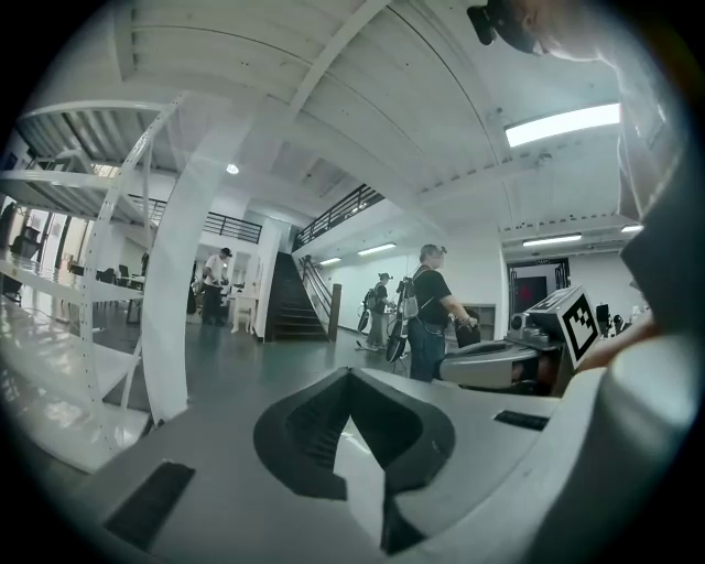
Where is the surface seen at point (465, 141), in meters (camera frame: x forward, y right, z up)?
(1.242, 1.199, 1.478)

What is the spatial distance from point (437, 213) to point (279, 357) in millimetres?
3371

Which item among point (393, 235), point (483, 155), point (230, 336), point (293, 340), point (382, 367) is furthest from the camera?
point (393, 235)

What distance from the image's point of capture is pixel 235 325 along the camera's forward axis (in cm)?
286.3

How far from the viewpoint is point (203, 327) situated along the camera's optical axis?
8.514ft

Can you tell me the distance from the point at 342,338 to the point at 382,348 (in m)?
1.116

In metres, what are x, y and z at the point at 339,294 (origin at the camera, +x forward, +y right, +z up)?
(3.708, -0.276, -0.313)

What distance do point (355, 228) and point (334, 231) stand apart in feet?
2.798

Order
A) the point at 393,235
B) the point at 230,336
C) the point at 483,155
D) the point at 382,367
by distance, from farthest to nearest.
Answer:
the point at 393,235, the point at 230,336, the point at 382,367, the point at 483,155

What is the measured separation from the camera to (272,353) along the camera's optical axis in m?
2.208

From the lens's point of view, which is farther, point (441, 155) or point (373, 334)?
point (373, 334)

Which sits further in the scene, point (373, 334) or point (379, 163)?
point (373, 334)

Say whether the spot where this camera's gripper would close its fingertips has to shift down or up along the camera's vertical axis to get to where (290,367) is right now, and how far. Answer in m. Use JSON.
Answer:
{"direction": "down", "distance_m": 1.000}

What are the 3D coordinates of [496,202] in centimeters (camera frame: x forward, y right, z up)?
(194.9, 222.7, 121.9)

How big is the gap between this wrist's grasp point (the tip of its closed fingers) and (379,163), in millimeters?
2294

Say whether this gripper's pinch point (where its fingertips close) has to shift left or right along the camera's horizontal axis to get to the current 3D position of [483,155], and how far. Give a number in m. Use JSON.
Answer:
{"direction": "right", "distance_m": 1.490}

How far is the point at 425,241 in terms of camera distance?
3450 mm

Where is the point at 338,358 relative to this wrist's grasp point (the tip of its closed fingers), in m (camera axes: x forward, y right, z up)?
(2.315, -0.215, -1.151)

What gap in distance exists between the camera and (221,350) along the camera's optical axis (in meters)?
1.797

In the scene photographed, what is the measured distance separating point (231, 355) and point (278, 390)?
1008 millimetres

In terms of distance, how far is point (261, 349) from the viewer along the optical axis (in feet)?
7.313

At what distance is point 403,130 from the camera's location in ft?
4.307

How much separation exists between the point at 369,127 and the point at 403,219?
5.514 ft

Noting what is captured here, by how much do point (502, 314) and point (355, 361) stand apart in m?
2.501

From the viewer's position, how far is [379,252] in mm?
4510

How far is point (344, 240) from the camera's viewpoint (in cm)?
410.6

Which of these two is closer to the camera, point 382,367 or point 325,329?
point 382,367
